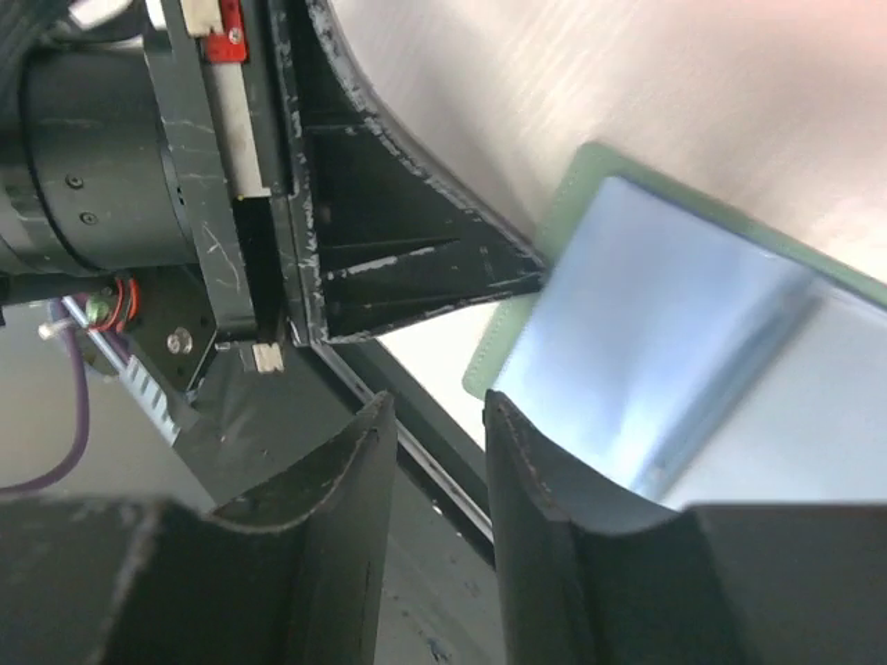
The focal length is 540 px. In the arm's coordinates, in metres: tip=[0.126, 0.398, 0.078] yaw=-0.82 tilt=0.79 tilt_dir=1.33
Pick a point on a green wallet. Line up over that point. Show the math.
Green wallet: pixel (596, 162)
Spot straight below the gripper: (520, 353)
Gap right in the picture: about 0.023 m
Gap up in the picture: about 0.067 m
Picture right, in the arm's axes = (cos(yaw), sin(yaw)) = (cos(-0.82), sin(-0.82)) = (0.682, -0.731)
Picture up, in the arm's axes = (-sin(yaw), cos(yaw)) = (0.731, 0.682)
Move = gap right * picture right + gap up * picture up = 0.023 * (0.682, -0.731) + 0.067 * (0.731, 0.682) = (0.065, 0.029) m
Goal = tip + move = (0.126, 0.398) + (0.065, 0.029) = (0.191, 0.427) m
Distance to move = sqrt(0.065^2 + 0.029^2) = 0.071 m
Lined up already (within 0.02 m)? 0.071 >= 0.02, so no
